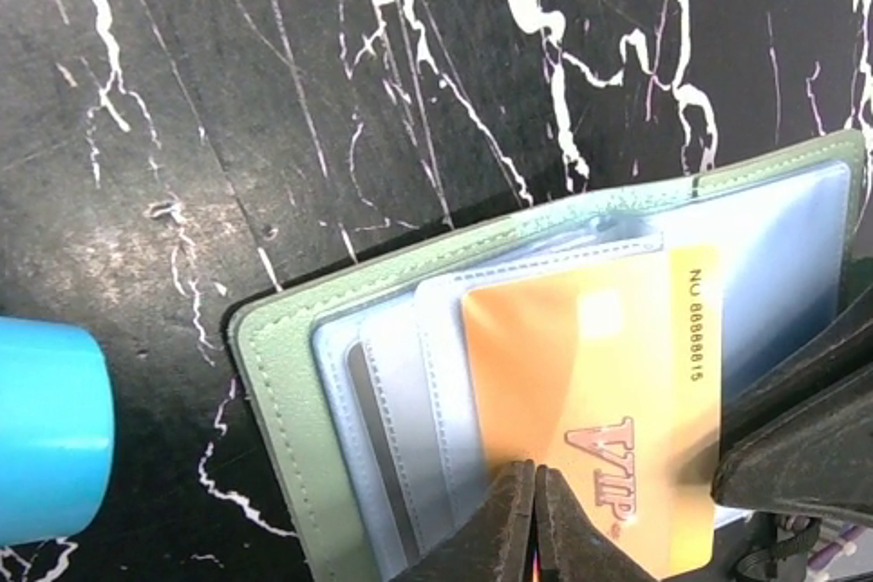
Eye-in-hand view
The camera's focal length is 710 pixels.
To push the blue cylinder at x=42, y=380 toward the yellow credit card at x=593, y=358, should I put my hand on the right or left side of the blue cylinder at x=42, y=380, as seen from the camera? left
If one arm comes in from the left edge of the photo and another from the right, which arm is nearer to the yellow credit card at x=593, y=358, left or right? right
